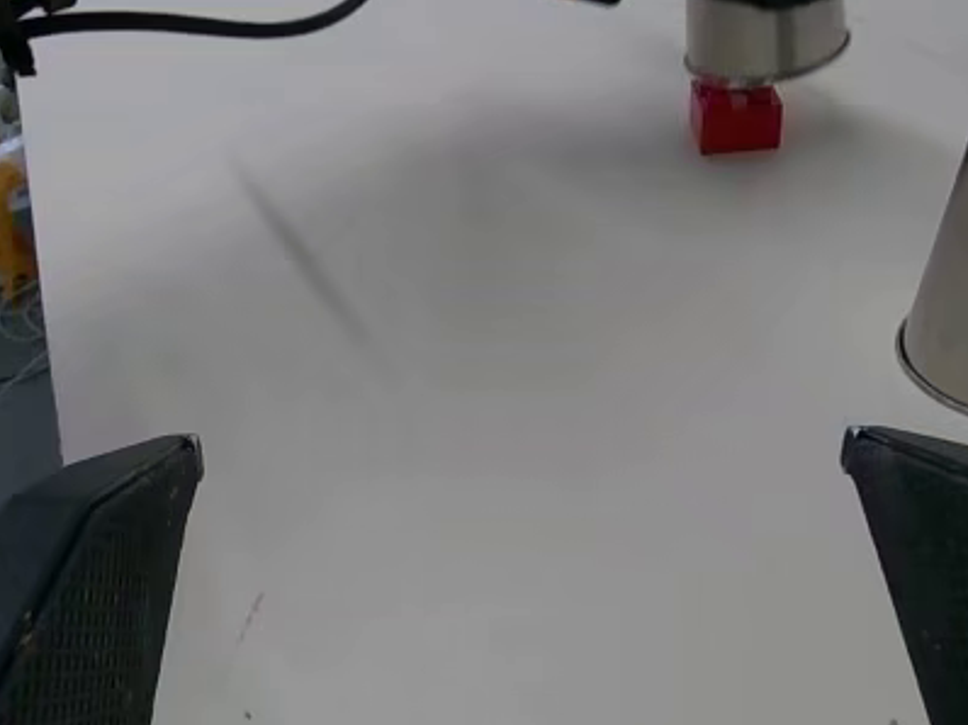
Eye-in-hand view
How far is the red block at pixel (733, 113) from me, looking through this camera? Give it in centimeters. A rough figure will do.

36 centimeters

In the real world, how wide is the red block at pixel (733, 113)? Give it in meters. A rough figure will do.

0.02 meters

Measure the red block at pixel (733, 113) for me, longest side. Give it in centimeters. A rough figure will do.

3 centimeters

